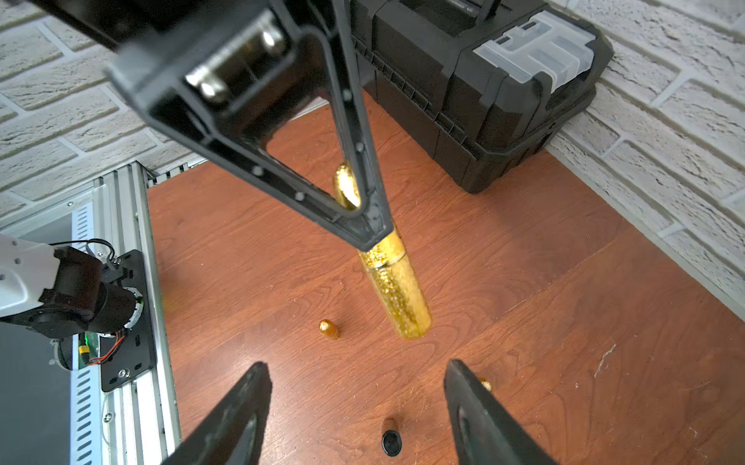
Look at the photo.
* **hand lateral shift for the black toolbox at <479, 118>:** right: 14.8 cm
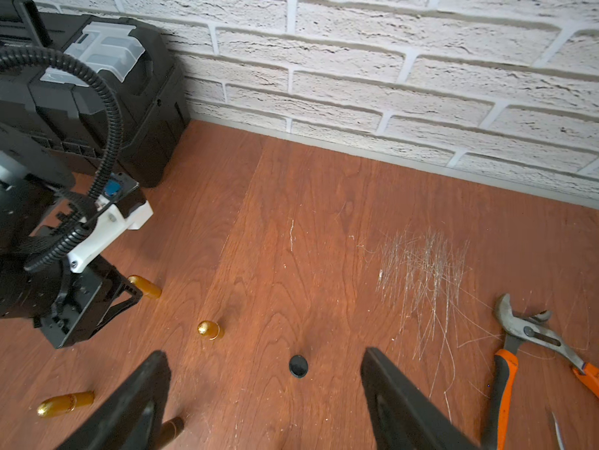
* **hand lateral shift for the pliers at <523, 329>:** right: 32.1 cm
